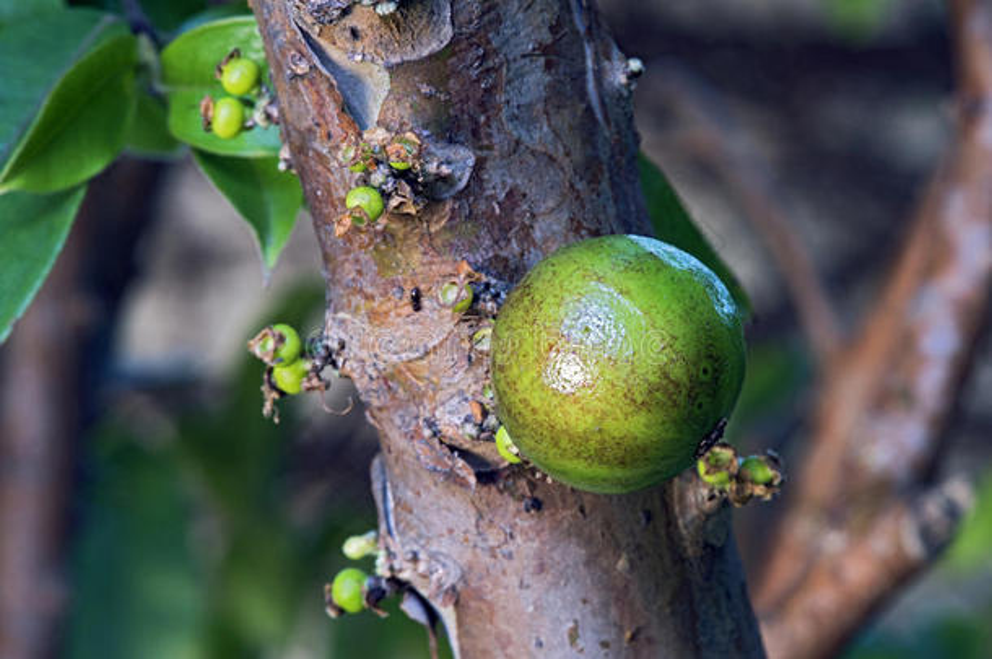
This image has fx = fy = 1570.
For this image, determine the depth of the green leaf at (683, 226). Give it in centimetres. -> Around 15.8 centimeters
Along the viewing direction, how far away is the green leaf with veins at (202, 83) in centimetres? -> Around 16.0 centimeters
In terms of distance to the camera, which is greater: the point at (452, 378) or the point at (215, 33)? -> The point at (215, 33)
